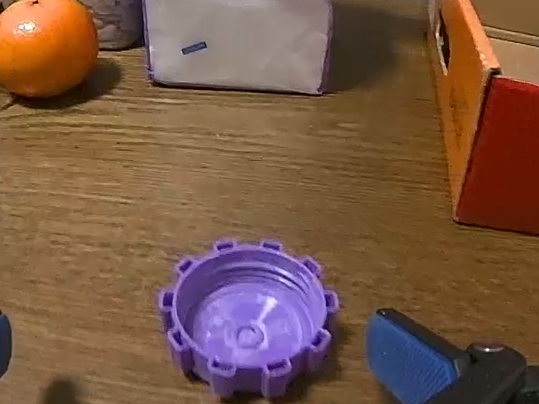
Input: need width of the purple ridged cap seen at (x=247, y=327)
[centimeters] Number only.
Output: 5.3
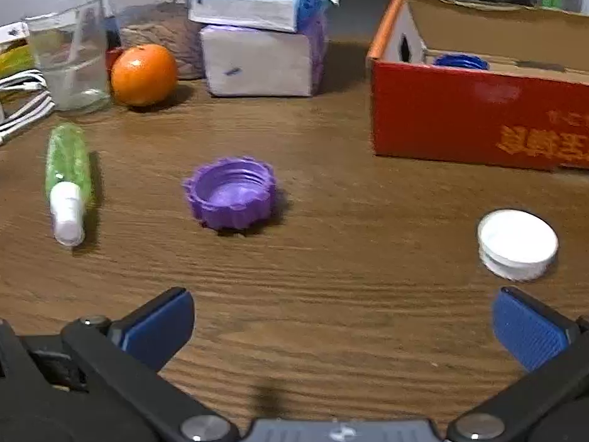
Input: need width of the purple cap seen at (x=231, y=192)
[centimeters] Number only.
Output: 5.3
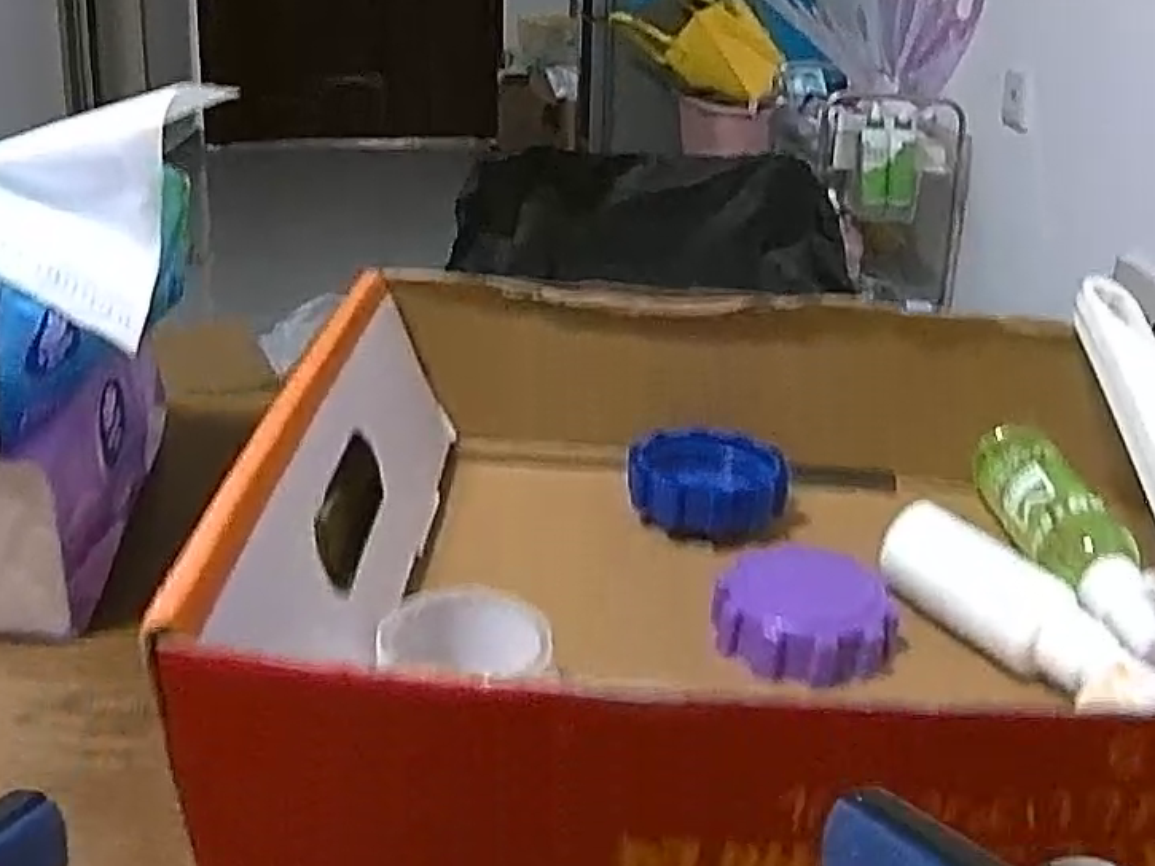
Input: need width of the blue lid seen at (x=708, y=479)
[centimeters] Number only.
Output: 5.3
